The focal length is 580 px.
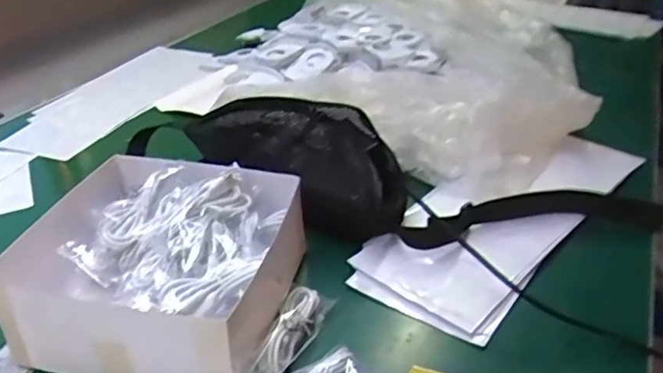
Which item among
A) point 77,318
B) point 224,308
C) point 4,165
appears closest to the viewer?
point 77,318

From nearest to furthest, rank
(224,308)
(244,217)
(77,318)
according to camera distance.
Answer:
(77,318) < (224,308) < (244,217)

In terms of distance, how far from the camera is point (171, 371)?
42.4 cm

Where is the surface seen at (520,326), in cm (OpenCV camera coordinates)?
(15.6, 11.7, 49.5)

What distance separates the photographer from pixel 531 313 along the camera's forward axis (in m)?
0.497

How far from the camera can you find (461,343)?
1.639 feet

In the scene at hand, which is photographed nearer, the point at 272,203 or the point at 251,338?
the point at 251,338

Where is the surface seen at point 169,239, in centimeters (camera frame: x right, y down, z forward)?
(-13.7, 4.5, 48.4)

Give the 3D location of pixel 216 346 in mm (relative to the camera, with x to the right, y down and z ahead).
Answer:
(-81, 113, 406)

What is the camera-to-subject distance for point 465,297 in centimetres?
53.2

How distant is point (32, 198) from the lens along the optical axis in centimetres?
69.8

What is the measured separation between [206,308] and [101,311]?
82 mm

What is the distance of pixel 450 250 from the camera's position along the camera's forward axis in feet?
1.872

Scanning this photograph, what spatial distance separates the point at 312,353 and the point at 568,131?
1.621 feet

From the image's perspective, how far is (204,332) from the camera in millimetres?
400

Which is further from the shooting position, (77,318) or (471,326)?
(471,326)

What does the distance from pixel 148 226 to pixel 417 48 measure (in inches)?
20.84

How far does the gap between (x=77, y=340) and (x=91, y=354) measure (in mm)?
17

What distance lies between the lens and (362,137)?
25.19 inches

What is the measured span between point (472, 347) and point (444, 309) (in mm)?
41

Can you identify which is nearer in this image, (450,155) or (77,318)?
(77,318)

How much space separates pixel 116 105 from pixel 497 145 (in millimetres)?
572

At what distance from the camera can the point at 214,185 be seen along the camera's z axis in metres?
0.529
